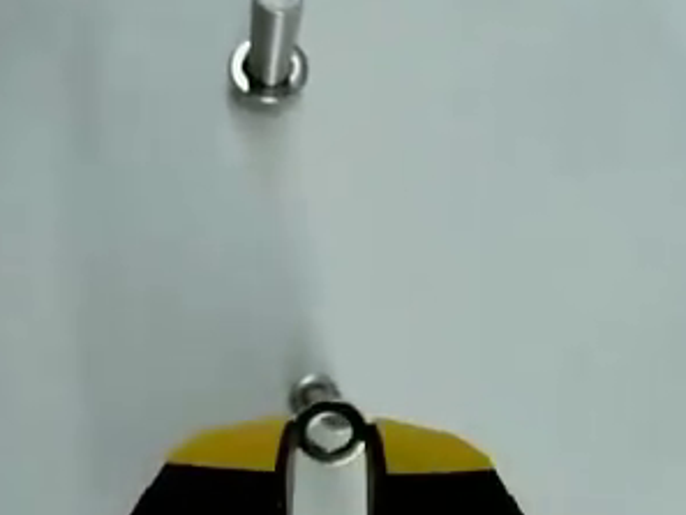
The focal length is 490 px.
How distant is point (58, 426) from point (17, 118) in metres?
0.145

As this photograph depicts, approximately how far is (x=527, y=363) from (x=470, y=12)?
0.641ft

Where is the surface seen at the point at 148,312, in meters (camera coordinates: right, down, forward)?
(-0.080, 0.024, 0.192)

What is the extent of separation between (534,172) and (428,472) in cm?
19.5

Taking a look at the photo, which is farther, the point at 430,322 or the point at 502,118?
the point at 502,118

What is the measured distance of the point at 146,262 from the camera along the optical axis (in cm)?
19.5

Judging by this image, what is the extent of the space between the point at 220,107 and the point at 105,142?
0.184 feet

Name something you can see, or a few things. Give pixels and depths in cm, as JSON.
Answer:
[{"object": "small washer", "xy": [326, 437], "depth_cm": 12.8}, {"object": "large upright bolt", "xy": [273, 33], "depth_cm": 16.5}]

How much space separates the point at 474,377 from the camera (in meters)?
0.216

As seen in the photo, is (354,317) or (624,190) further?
(624,190)

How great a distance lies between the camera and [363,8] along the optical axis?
0.239 meters

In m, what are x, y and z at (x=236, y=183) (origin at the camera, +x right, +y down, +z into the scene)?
(-0.046, -0.032, 0.209)

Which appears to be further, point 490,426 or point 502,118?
point 502,118

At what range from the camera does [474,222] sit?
9.01 inches

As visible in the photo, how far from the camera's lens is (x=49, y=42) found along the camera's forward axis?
20.0cm

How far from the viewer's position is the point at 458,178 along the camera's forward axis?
231 millimetres

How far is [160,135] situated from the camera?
20.5cm

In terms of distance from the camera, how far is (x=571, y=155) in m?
0.249
